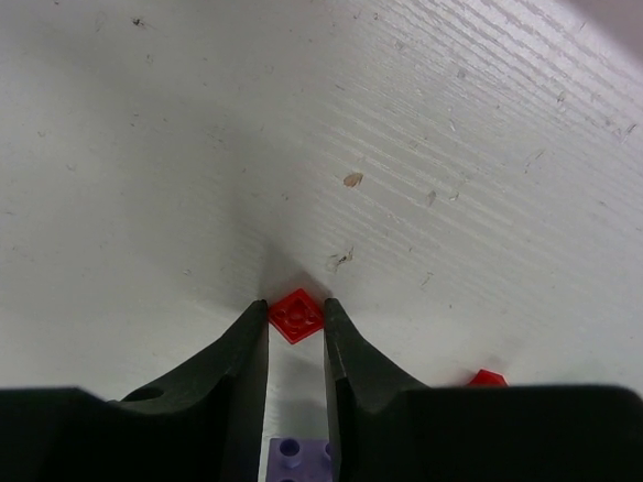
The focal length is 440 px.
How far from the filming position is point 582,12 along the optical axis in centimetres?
11.2

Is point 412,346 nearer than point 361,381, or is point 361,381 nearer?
point 361,381

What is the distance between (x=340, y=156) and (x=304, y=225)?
0.080 feet

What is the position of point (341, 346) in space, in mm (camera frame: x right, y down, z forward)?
(5, 24, 100)

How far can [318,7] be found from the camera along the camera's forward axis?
11.0cm

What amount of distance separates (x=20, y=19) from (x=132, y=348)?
108 millimetres

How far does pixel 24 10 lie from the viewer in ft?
0.361

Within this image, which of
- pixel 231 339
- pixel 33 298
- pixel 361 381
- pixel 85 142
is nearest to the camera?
pixel 361 381

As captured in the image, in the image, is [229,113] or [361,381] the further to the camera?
[229,113]

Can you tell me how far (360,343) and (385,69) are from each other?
72mm

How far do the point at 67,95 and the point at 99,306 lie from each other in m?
0.071

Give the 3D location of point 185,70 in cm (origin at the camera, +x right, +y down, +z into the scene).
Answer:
(-3.7, -4.6, 11.7)

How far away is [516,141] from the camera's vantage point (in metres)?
0.126

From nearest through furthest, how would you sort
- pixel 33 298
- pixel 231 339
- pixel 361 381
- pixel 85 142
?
pixel 361 381 < pixel 231 339 < pixel 85 142 < pixel 33 298

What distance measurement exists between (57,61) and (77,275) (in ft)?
0.223

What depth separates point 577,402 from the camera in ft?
0.108

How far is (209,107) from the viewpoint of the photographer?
121 millimetres

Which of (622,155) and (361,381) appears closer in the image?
(361,381)

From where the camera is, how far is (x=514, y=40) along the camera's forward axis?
0.375ft

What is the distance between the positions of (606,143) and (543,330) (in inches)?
2.65

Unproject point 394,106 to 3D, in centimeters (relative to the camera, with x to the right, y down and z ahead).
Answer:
(2.0, -3.7, 12.1)

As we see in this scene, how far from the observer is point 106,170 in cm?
12.8

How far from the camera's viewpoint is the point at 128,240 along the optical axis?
0.139 meters
